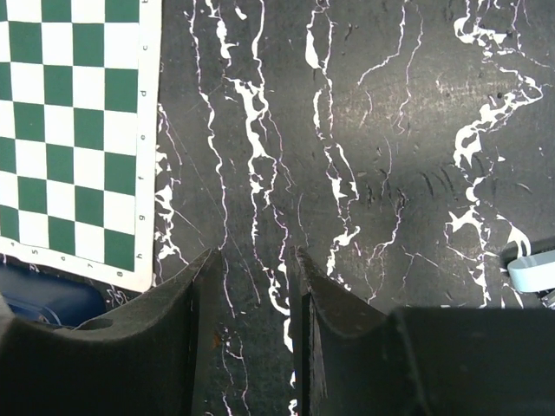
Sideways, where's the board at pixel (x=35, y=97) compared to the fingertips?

22.1 centimeters to the left

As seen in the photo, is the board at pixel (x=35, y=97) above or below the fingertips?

above

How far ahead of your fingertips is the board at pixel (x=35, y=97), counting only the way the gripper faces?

approx. 24.0 centimeters

